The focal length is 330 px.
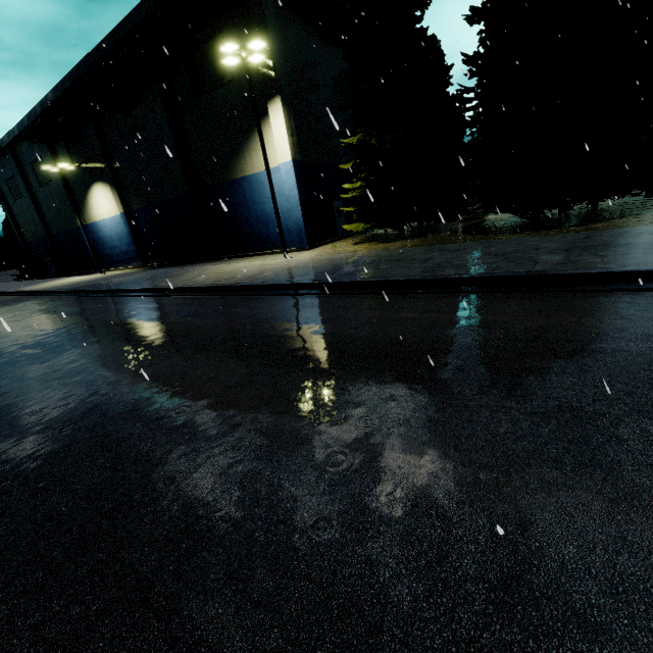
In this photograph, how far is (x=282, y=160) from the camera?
19.3 m

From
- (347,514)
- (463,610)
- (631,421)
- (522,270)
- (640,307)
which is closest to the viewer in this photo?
(463,610)

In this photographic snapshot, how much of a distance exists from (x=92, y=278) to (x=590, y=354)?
33761mm

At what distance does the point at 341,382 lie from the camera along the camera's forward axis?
4.55 metres

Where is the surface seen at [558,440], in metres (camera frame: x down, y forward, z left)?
(1.02, 2.91, -2.07)

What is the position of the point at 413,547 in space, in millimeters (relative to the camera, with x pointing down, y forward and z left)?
(1521, 2248, -601)

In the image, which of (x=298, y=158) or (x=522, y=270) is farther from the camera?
(x=298, y=158)

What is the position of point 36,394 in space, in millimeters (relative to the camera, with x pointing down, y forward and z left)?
(1261, 6070, 5397)

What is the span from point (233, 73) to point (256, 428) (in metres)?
23.1

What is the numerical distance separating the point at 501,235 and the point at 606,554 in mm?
13579

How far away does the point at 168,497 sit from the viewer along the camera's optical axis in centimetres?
307

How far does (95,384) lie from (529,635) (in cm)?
690

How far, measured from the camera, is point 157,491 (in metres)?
3.17

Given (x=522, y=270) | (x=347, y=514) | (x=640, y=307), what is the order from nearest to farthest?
(x=347, y=514)
(x=640, y=307)
(x=522, y=270)

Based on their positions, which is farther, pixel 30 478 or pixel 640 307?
pixel 640 307

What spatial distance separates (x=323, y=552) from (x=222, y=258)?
25246mm

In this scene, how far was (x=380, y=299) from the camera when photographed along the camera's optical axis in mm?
8047

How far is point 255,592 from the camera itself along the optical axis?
7.06 ft

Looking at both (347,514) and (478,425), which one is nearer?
(347,514)

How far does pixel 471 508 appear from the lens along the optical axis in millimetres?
2443

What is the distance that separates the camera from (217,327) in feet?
27.0

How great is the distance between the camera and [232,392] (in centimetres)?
482

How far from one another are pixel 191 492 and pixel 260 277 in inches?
413
